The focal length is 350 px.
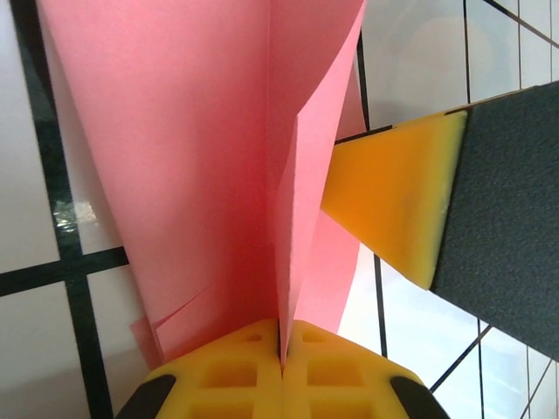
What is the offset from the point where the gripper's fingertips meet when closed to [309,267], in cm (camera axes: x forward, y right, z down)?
(1.2, 0.8, -1.7)

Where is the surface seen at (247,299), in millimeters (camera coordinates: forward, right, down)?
(90, -8, 23)

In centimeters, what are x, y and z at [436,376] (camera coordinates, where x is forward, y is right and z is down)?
(16.9, 7.8, 8.2)

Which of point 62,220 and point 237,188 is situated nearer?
point 62,220

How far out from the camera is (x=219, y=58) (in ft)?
0.269

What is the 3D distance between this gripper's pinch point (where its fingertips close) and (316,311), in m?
0.019

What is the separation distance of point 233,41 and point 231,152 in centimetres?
2.7

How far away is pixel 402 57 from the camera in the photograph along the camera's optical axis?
0.468 ft

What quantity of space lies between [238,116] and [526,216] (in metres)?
0.065

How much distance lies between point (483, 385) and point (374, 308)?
0.463 feet

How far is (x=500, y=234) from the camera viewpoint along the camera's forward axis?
0.063m

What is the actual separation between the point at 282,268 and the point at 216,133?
1.39 inches

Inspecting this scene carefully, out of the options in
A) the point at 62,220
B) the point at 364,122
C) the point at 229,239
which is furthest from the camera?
the point at 364,122

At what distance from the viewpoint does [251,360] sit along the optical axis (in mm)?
70

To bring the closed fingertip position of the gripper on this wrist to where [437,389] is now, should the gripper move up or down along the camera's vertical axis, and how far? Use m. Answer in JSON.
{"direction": "down", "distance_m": 0.055}

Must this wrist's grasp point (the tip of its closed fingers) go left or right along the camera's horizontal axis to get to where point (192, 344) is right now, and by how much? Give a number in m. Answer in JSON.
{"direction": "left", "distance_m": 0.021}

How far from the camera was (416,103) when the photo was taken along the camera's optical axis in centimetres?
15.1

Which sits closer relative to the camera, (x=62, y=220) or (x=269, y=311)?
(x=62, y=220)

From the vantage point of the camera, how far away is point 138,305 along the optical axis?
0.074 m

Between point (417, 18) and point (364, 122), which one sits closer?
point (364, 122)

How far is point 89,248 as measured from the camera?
0.222 ft

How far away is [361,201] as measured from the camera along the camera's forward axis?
0.263ft

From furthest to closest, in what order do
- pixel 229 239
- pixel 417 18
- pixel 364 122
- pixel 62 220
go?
pixel 417 18
pixel 364 122
pixel 229 239
pixel 62 220

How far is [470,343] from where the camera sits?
7.77 inches

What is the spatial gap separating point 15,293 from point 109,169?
0.089 ft

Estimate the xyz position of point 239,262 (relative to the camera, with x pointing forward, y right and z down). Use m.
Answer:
(0.087, -0.010, 0.013)

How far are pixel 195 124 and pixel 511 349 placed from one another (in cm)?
28.2
